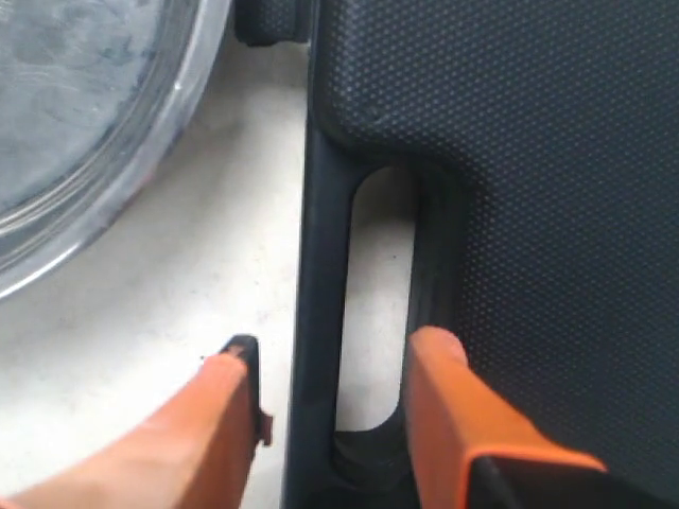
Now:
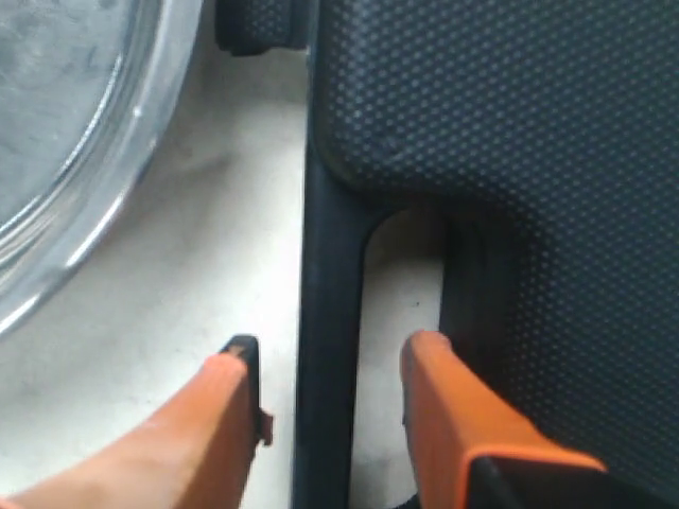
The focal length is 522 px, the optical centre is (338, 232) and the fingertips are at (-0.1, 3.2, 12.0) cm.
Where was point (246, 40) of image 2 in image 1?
[259, 35]
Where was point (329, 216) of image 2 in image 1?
[325, 174]
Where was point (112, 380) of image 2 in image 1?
[137, 315]
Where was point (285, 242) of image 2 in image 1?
[286, 201]
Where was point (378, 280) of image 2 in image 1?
[362, 233]
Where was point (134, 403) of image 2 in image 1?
[155, 335]
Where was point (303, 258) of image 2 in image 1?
[303, 212]
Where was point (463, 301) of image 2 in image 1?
[428, 244]
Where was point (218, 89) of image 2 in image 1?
[232, 75]
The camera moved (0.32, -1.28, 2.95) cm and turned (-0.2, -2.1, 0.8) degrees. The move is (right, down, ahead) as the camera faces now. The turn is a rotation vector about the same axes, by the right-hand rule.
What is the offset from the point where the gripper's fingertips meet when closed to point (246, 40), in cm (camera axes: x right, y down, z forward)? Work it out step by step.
Match in image 1: (259, 35)
Lens distortion: small
Without the rotation = (259, 35) rotated by (0.2, 2.1, -0.8) degrees = (276, 35)
Parallax in x = 276 − 246 = 30 px
Pixels from centre = 276 − 338 = -62 px
Depth = (focal length × move right − pixels from centre × move ahead) ÷ parallax = (522 × 0.32 − (-62) × 2.95) ÷ 30 = (167.04 − (-182.9)) ÷ 30 = 349.94 ÷ 30 = 11.7 cm
Right of the camera = (x − centre x) × depth ÷ focal length = (246 − 338) × 11.7 ÷ 522 = -2.1 cm
Down from the camera = (y − centre y) × depth ÷ focal length = (40 − 232) × 11.7 ÷ 522 = -4.3 cm
Offset = (right, down, depth) − fingertips = (-2.1, -4.3, 11.7) − (-0.1, 3.2, 12.0) = (-2.0, -7.5, -0.3) cm
Is that point where the fingertips would close? no
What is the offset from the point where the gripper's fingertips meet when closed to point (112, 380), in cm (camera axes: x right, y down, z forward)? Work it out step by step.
Match in image 1: (137, 315)
Lens distortion: small
Without the rotation = (137, 315) rotated by (0.2, 2.1, -0.8) degrees = (160, 315)
Parallax in y = 315 − 380 = -65 px
Pixels from centre = 315 − 232 = 83 px
Depth = (focal length × move down − pixels from centre × move ahead) ÷ parallax = (522 × (-1.28) − 83 × 2.95) ÷ (-65) = (-668.16 − 244.85) ÷ (-65) = -913.01 ÷ (-65) = 14.0 cm
Right of the camera = (x − centre x) × depth ÷ focal length = (112 − 338) × 14.0 ÷ 522 = -6.1 cm
Down from the camera = (y − centre y) × depth ÷ focal length = (380 − 232) × 14.0 ÷ 522 = 4.0 cm
Offset = (right, down, depth) − fingertips = (-6.1, 4.0, 14.0) − (-0.1, 3.2, 12.0) = (-6.0, 0.8, 2.0) cm
Is that point where the fingertips would close? no
